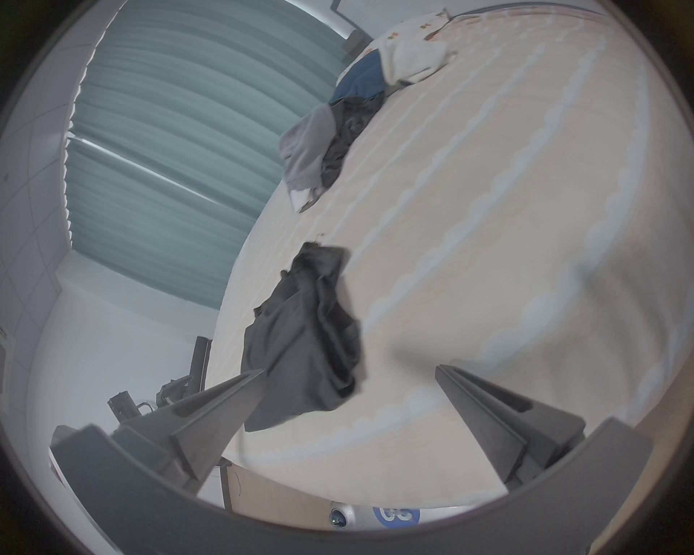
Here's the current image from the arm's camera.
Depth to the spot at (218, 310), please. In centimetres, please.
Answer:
243.7 cm
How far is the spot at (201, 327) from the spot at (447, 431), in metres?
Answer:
2.939 m
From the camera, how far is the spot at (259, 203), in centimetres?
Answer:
156.1 cm
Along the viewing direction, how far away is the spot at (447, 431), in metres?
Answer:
0.081 m
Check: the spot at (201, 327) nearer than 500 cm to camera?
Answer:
Yes
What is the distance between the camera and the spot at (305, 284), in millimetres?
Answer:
206 mm
